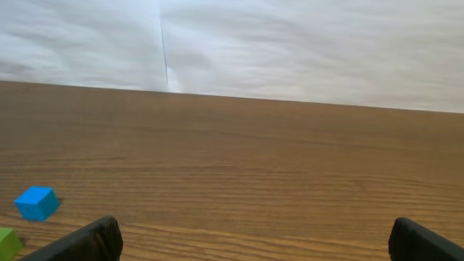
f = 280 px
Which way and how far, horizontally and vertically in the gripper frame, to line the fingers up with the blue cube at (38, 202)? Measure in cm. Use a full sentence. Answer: To line the gripper up with the blue cube at (38, 202) in its own frame, it should move 24.1 cm to the left and 12.4 cm down.
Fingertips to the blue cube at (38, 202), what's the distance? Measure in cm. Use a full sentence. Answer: The Euclidean distance from the gripper fingertips to the blue cube at (38, 202) is 31.4 cm.
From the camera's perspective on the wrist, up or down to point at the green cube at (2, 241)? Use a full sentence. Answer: Seen from the hand camera, aiming at the green cube at (2, 241) calls for a shift down.
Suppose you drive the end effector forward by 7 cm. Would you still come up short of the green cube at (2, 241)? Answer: yep
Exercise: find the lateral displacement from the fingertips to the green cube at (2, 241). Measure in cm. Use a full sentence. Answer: In the left-right direction, the green cube at (2, 241) is displaced from the claw by 23.7 cm to the left.
